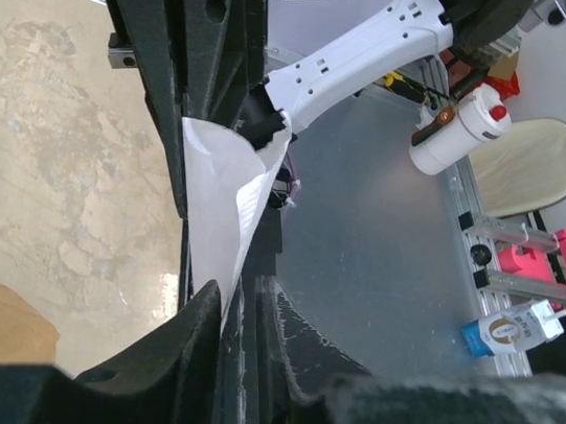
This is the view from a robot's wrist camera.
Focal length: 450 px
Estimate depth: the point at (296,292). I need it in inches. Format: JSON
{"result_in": 23.9}
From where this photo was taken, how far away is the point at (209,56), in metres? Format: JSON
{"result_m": 0.166}
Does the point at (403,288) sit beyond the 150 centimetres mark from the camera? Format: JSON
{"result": false}
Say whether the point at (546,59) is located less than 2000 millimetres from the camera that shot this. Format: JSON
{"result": false}
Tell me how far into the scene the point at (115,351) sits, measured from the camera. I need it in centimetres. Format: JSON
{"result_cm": 44.7}
